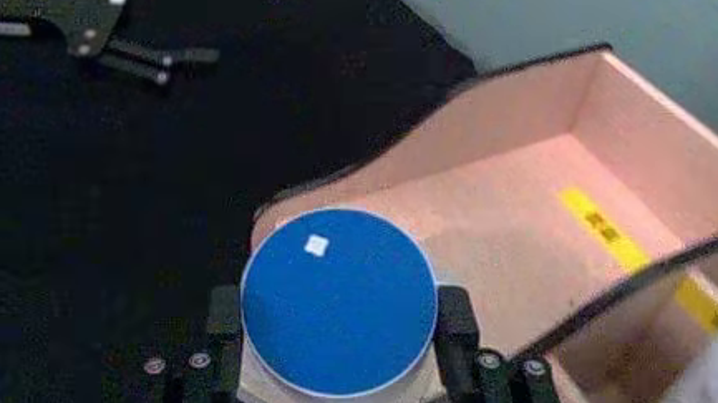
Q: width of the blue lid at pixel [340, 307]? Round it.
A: 5 cm
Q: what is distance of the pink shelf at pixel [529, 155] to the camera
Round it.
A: 34 cm
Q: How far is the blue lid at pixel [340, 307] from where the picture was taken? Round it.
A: 15 cm
